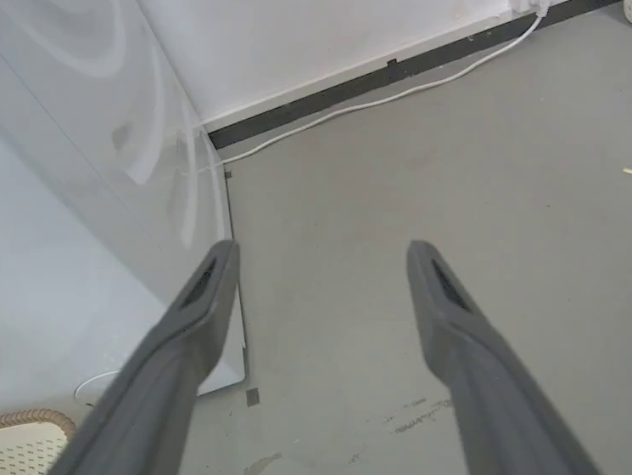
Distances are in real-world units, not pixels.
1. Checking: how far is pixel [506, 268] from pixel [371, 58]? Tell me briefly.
The distance of pixel [506, 268] from pixel [371, 58] is about 49.4 cm.
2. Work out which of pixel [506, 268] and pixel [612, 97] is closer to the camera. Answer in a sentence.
Measured from the camera, the closer of pixel [506, 268] and pixel [612, 97] is pixel [506, 268].
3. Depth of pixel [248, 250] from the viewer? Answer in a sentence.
The distance from the camera to pixel [248, 250] comes out to 68.8 cm.
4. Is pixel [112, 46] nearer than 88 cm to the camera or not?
Yes
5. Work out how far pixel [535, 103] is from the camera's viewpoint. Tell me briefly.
The depth of pixel [535, 103] is 72.4 cm.
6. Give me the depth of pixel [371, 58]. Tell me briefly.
Looking through the camera, pixel [371, 58] is about 81.2 cm away.
